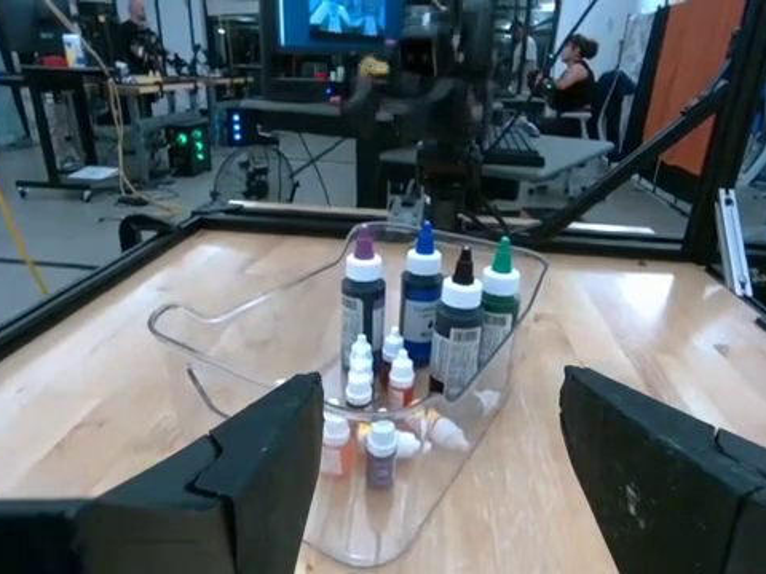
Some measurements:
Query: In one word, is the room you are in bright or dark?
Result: Bright
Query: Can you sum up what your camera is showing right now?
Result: A clear plastic container holding small and large dropper-style bottles sits on a wooden tabletop between two dark gripper fingers, with a busy workshop behind it.
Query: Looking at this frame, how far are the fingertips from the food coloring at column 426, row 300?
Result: 255mm
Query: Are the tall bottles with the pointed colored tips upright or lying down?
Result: Standing upright
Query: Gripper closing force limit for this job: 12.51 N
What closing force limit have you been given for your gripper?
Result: My gripper's closing force limit is 12.51 N.
